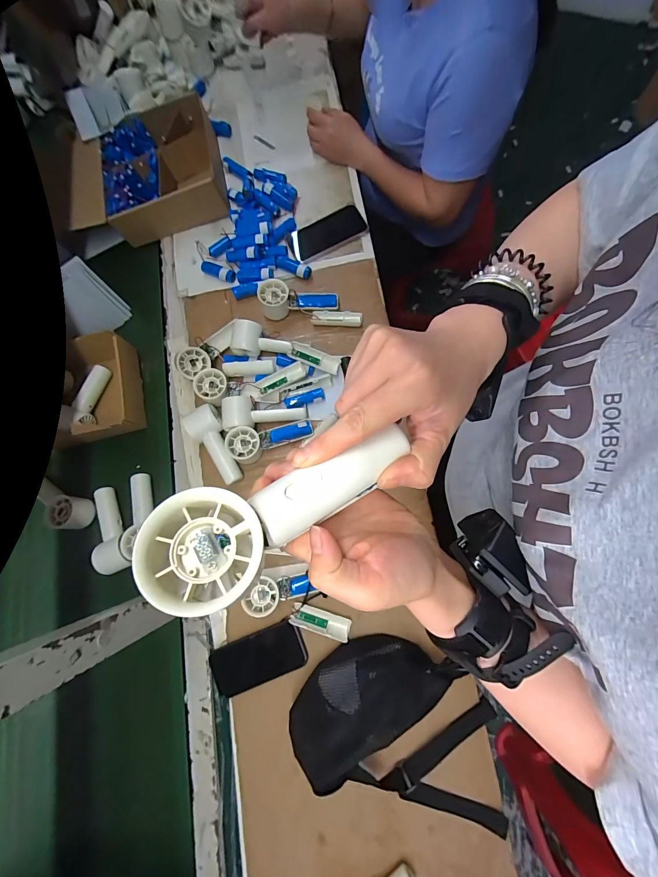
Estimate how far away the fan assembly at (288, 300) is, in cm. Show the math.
Edges: (257, 300), (338, 300)
Actual size ≈ 15.4 cm
Size in the image = 338 − 257 = 81 px
Focal length ≈ 340 px
Depth = focal length × actual size ÷ size in the image = 340 × 15.4 ÷ 81 = 64.6 cm
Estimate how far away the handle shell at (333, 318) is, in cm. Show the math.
Edges: (311, 317), (362, 320)
Actual size ≈ 9.9 cm
Size in the image = √((362 − 311)² + (320 − 317)²) = 51 px
Depth = focal length × actual size ÷ size in the image = 340 × 9.9 ÷ 51 = 66.0 cm
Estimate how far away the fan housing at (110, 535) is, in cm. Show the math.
Edges: (97, 489), (113, 574)
Actual size ≈ 15.6 cm
Size in the image = √((113 − 97)² + (574 − 489)²) = 86 px
Depth = focal length × actual size ÷ size in the image = 340 × 15.6 ÷ 86 = 61.7 cm
